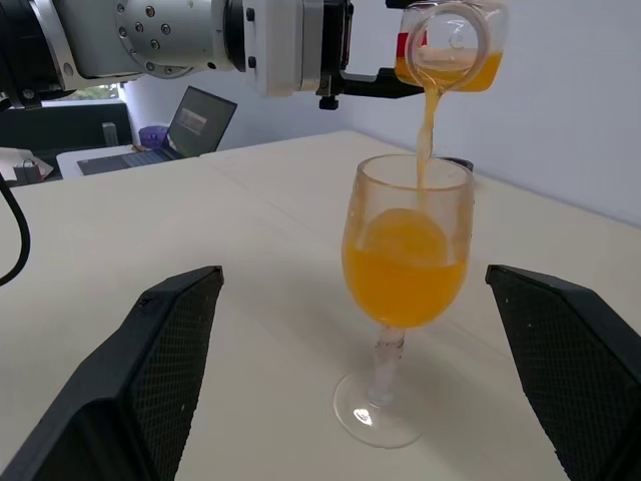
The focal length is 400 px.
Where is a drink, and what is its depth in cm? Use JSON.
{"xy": [404, 281], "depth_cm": 18.6}
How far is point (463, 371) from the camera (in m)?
0.304
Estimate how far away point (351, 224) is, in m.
0.199
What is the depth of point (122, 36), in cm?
21.8
